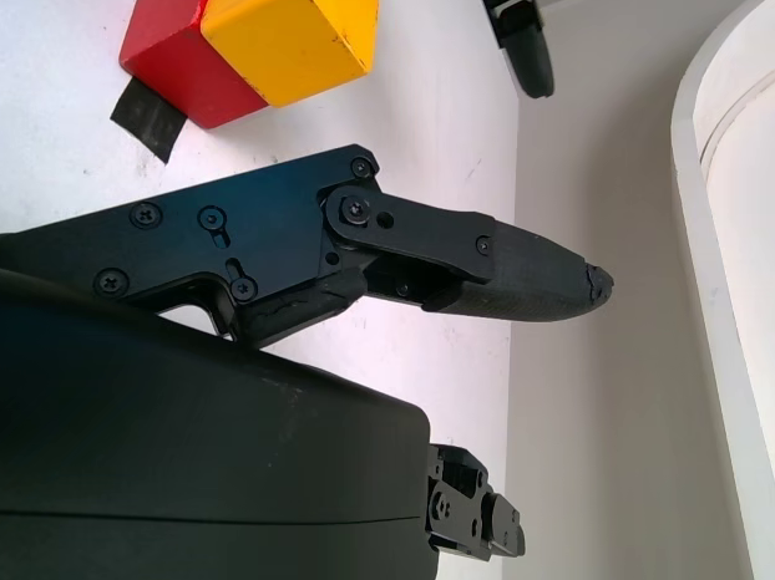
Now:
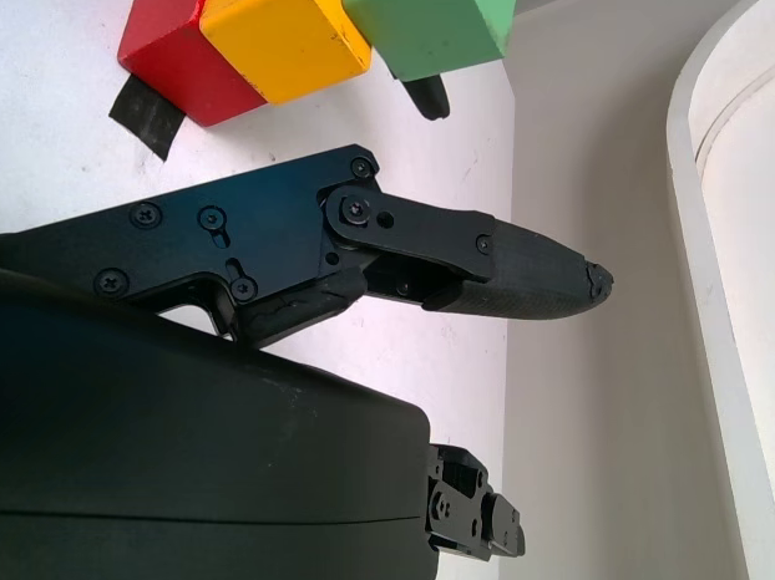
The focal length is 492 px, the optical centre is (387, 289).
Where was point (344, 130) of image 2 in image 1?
[346, 132]
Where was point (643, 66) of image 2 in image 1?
[647, 67]
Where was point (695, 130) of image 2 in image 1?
[700, 131]
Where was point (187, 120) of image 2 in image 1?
[189, 122]
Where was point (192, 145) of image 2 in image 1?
[194, 147]
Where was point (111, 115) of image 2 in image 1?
[112, 118]
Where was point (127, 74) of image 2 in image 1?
[129, 77]
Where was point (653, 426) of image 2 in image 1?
[658, 428]
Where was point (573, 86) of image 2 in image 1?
[577, 87]
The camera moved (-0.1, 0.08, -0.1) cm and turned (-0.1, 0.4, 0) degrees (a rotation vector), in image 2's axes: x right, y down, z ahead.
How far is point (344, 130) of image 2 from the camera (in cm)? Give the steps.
Same point in image 1: (346, 132)
Lens distortion: small
Without the rotation = (346, 132) rotated by (0.1, -0.4, 0) degrees = (343, 131)
Shift in x = 343 - 344 = -1 px, too small to triangulate
Estimated depth ≈ 36.0 cm
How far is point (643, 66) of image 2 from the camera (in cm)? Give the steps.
Same point in image 1: (647, 67)
Lens distortion: small
Without the rotation = (647, 67) rotated by (0.1, -0.4, 0) degrees = (643, 67)
Shift in y = 67 - 66 = 1 px, too small to triangulate
Estimated depth ≈ 85.7 cm
